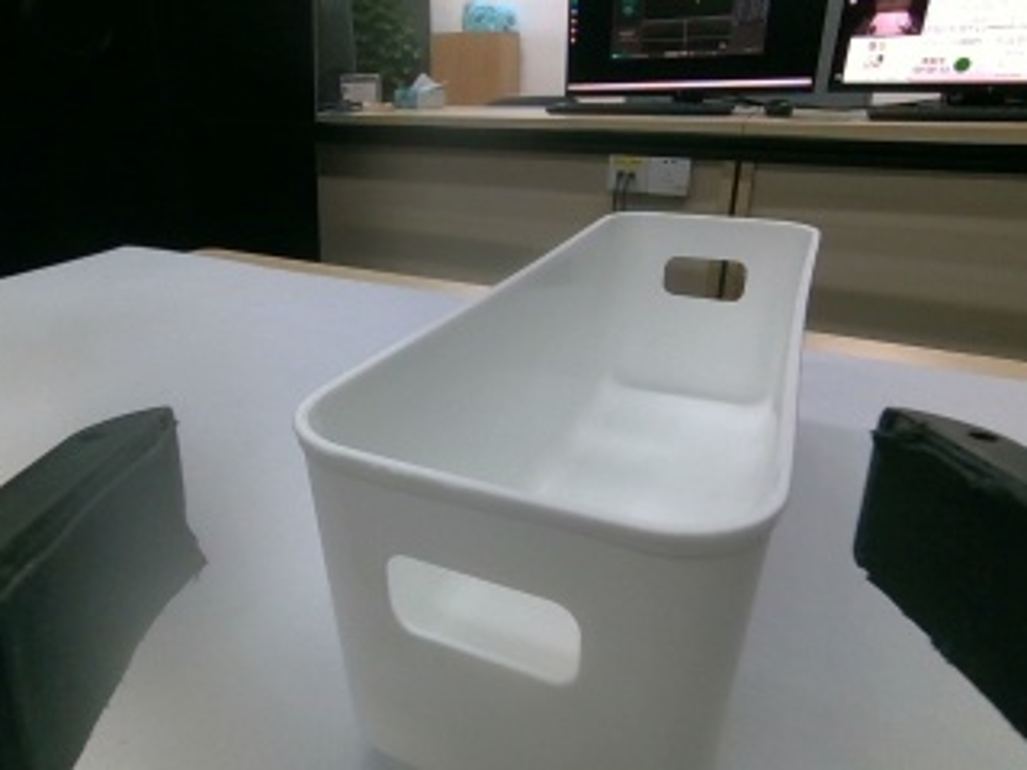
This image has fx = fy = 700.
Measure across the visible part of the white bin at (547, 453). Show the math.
Physical size ≈ 9.0 cm
Edges: (312, 490), (787, 490)
Size in pixels = 787 - 312 = 475 px
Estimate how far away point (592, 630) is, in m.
0.125
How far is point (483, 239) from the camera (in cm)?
172.8
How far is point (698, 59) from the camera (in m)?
1.689
